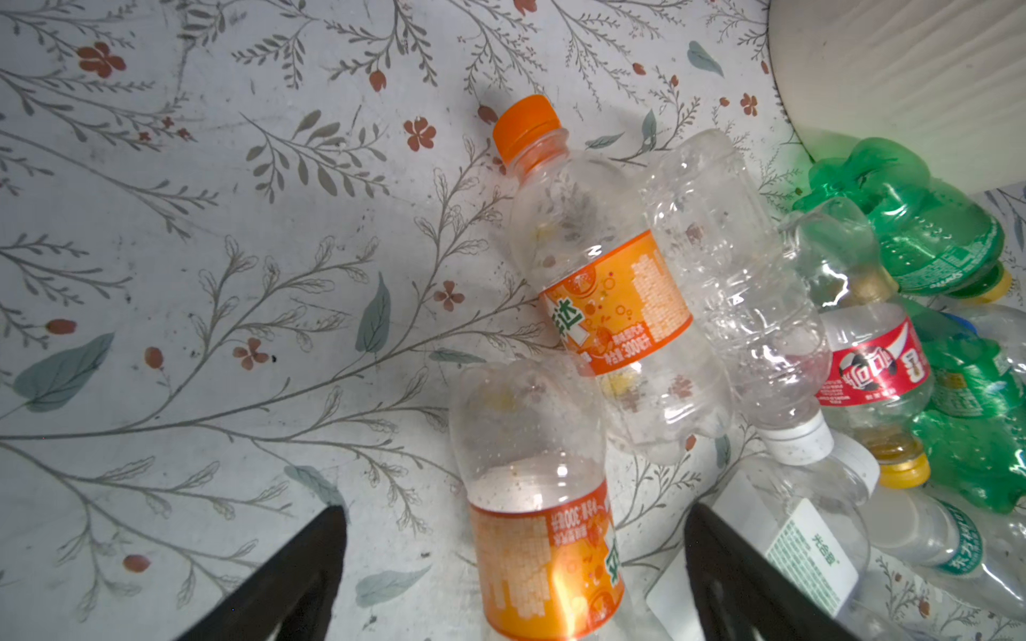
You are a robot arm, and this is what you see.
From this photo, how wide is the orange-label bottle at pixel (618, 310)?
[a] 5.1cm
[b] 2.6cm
a
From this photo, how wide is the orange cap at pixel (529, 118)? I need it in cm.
1.7cm.
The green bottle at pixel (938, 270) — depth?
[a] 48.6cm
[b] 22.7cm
b
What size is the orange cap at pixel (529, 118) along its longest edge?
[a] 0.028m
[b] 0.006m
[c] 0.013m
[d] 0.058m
a
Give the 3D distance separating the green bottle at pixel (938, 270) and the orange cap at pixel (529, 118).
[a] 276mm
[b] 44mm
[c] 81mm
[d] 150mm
a
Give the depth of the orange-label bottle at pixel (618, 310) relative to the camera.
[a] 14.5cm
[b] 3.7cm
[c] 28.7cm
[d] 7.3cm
a
